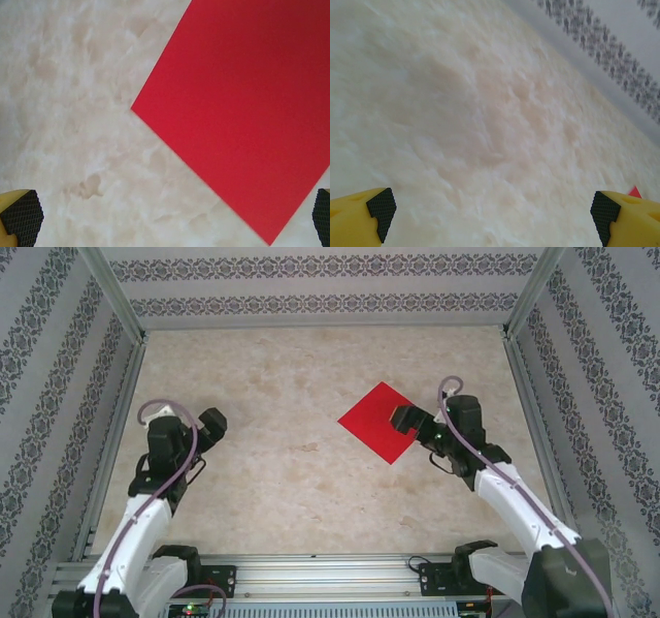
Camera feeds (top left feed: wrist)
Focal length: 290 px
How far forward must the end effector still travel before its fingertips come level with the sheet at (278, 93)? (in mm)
131 mm

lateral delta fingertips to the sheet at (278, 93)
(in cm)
right: 7.9 cm

